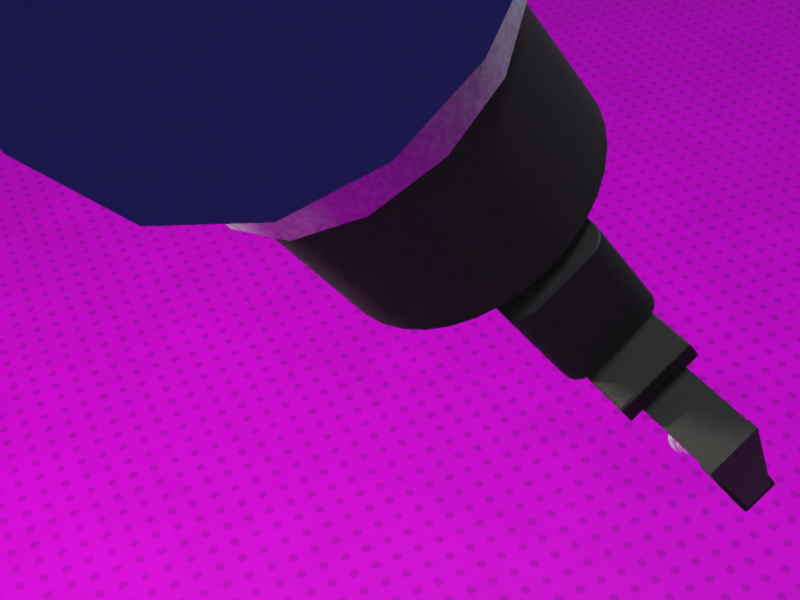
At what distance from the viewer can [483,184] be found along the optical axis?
0.205 metres

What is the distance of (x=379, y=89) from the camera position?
166mm

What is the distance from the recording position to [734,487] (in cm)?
25.9

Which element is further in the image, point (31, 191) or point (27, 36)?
point (31, 191)

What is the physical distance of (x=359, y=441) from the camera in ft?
2.704

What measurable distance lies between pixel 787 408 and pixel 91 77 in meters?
0.767

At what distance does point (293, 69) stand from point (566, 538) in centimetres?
63.3

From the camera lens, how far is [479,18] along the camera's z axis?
0.566ft

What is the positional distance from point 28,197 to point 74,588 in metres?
0.487

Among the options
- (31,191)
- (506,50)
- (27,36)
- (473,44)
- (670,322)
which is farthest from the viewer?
(31,191)

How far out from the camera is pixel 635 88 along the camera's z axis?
120.0 cm

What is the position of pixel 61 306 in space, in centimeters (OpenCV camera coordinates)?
(-28.6, 0.5, 96.7)

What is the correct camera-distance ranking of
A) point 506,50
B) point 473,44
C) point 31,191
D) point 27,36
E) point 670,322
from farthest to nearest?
1. point 31,191
2. point 670,322
3. point 506,50
4. point 473,44
5. point 27,36

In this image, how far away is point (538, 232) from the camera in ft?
0.716

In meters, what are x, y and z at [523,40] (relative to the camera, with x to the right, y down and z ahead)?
(0.022, -0.047, 0.206)

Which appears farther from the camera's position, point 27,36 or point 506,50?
point 506,50

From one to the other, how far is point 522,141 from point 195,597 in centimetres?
58.3

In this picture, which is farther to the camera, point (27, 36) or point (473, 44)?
point (473, 44)

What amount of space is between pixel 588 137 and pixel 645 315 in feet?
0.139

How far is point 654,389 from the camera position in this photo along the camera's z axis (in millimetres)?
239

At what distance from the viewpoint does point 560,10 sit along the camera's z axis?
1355 mm

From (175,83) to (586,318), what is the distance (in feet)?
0.385

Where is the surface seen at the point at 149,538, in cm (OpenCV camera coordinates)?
(-16.8, 16.0, 76.6)
